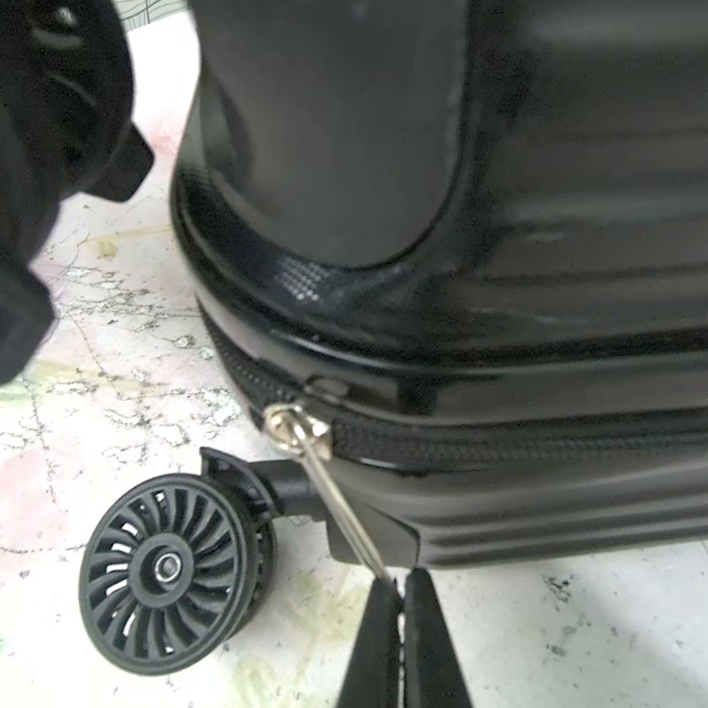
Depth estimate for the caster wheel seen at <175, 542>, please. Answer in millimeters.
157 millimeters.

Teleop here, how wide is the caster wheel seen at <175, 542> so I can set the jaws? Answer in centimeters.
5.7 centimeters.

